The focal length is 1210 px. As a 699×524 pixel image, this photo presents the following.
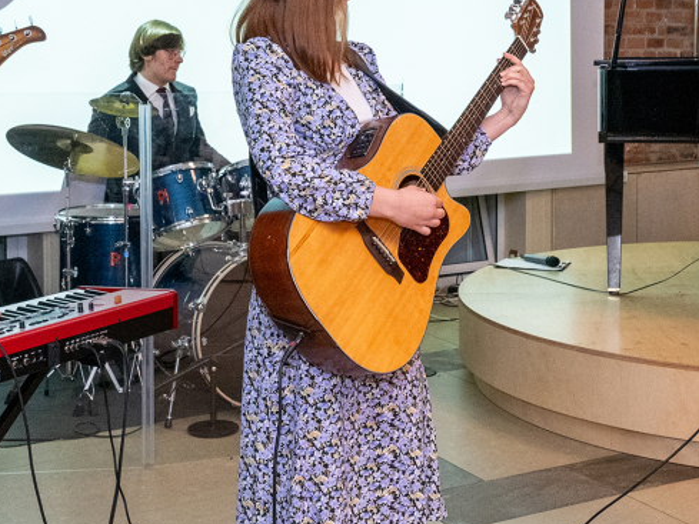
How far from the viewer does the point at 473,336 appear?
15.1 ft

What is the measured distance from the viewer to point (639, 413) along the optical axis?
3.88m

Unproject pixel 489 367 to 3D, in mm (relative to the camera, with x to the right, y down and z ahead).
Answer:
(511, 388, 4478)

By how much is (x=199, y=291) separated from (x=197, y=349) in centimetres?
22

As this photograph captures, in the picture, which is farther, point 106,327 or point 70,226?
point 70,226

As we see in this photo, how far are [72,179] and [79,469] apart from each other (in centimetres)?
93

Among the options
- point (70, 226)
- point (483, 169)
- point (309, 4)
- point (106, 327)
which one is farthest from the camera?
point (483, 169)

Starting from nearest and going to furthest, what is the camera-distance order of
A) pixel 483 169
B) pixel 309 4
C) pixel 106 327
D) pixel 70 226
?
pixel 309 4, pixel 106 327, pixel 70 226, pixel 483 169

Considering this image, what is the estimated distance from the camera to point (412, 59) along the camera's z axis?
5943 millimetres

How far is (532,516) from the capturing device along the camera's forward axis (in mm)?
3414

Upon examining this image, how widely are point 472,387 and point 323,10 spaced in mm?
2844

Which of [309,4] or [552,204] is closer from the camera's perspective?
[309,4]

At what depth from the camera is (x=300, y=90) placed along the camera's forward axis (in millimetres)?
2176

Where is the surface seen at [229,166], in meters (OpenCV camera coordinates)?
(-0.42, -0.34, 4.24)

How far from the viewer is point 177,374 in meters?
4.26

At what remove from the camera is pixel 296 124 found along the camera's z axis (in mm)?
2192

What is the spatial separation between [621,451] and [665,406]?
0.27 m

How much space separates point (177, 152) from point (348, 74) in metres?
1.97

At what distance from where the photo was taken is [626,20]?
7.06 meters

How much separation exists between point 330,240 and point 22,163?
189 centimetres

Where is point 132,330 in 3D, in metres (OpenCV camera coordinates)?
(-0.48, 0.15, 2.63)

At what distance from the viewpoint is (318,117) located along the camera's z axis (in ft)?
7.18
